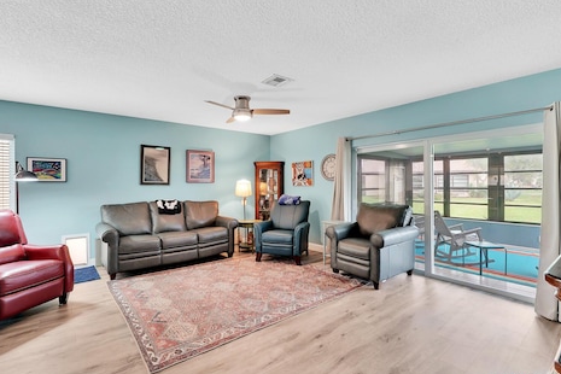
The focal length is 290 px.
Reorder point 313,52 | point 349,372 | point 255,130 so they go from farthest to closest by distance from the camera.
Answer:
point 255,130 → point 313,52 → point 349,372

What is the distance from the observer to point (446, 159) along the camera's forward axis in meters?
4.05

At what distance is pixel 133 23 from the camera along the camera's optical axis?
2.01m

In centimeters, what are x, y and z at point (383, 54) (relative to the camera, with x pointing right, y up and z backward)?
(93, 121, -256)

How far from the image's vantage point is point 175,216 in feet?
16.7

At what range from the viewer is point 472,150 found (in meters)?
3.88

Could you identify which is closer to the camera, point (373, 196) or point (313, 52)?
point (313, 52)

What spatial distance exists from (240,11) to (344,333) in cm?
268

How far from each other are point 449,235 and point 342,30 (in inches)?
137

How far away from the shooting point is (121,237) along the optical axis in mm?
4309

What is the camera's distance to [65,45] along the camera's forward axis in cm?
234

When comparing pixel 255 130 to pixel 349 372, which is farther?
pixel 255 130

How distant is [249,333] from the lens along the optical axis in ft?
8.56

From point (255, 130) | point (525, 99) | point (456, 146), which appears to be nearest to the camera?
point (525, 99)

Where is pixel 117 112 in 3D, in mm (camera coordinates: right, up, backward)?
(-2667, 1235, -4666)

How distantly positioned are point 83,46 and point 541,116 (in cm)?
449

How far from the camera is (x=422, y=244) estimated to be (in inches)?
165

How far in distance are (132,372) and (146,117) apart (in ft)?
13.3

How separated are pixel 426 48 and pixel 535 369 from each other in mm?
2540

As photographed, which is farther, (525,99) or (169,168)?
(169,168)

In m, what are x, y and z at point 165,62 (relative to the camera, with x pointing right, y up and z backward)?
(-1.09, 1.20, -2.68)

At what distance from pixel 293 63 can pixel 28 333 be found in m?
3.39

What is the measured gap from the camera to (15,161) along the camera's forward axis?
4040mm
